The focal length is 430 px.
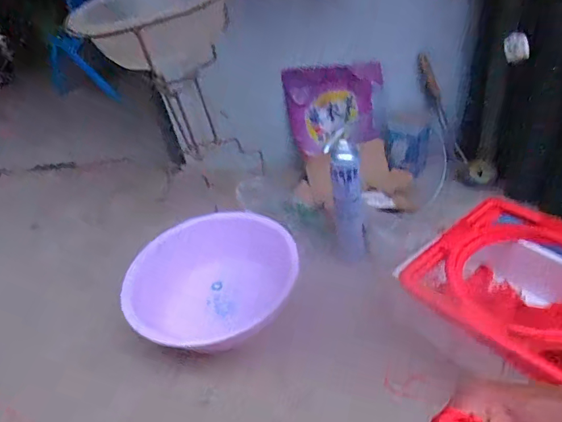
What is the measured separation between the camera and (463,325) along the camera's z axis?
27.32 inches

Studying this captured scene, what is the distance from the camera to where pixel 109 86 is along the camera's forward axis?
1.188 m

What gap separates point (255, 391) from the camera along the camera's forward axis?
3.482ft

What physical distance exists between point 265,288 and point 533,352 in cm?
64.9

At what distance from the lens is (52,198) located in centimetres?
136.1

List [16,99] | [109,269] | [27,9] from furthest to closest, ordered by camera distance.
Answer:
[109,269]
[16,99]
[27,9]

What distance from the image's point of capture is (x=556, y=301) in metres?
0.804

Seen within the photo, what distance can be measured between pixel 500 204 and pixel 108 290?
47.33 inches

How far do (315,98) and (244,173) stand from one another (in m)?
0.325

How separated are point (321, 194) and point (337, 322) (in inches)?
17.70

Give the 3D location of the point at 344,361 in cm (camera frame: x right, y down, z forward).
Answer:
(16.5, 38.8, 110.1)

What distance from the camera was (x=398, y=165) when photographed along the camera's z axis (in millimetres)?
1347

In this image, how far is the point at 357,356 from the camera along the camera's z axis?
110.5cm

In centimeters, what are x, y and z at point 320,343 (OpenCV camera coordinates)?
(10.4, 34.2, 110.5)

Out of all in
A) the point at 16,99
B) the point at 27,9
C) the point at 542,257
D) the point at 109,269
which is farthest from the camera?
the point at 109,269

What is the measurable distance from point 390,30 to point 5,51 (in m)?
0.963

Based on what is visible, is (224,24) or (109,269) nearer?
(224,24)

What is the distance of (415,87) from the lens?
1266 mm

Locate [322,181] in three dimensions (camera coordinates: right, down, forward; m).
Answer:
(0.137, -0.094, 1.394)

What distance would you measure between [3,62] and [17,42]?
7.1 cm

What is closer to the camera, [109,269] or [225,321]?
[225,321]

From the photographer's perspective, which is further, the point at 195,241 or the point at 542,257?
the point at 195,241

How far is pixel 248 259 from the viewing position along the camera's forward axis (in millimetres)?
1118
